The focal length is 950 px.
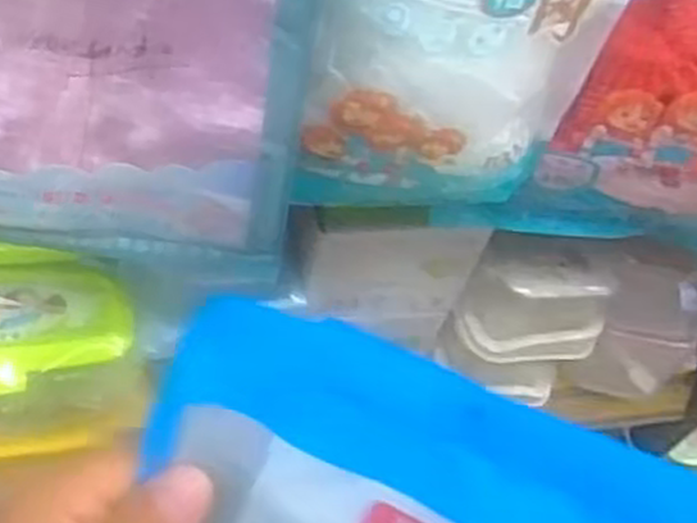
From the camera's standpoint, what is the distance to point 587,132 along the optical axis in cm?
52.5

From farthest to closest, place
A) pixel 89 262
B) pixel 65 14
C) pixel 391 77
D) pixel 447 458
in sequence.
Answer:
1. pixel 89 262
2. pixel 391 77
3. pixel 65 14
4. pixel 447 458

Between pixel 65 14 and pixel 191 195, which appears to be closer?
pixel 65 14

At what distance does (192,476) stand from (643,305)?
1.855 feet

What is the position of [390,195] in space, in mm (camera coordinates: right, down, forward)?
(21, -36, 517)

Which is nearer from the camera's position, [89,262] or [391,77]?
[391,77]

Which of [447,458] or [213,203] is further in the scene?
[213,203]

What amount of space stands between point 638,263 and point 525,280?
8.2 centimetres

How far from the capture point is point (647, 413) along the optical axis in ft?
3.106

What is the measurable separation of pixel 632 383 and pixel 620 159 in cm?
39.5

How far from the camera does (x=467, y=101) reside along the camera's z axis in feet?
1.487

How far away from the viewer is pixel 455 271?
73.1cm

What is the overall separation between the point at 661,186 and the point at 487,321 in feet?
0.861

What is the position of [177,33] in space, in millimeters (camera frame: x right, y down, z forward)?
(-71, -95, 383)

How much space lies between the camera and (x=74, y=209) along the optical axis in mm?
478

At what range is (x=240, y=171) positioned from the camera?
1.486 ft

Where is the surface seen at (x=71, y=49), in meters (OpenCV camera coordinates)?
(-0.119, -0.091, 0.390)

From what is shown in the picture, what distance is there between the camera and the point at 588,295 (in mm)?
749

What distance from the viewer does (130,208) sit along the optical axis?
48.0 centimetres

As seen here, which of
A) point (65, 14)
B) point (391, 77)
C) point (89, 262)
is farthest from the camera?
point (89, 262)

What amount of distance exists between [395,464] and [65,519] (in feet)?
0.331

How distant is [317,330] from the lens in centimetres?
27.0

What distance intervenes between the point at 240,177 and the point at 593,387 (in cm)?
53.7
